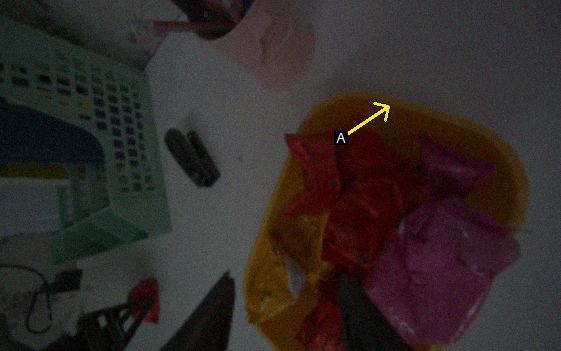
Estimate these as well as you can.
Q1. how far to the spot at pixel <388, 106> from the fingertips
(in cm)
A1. 14.2 centimetres

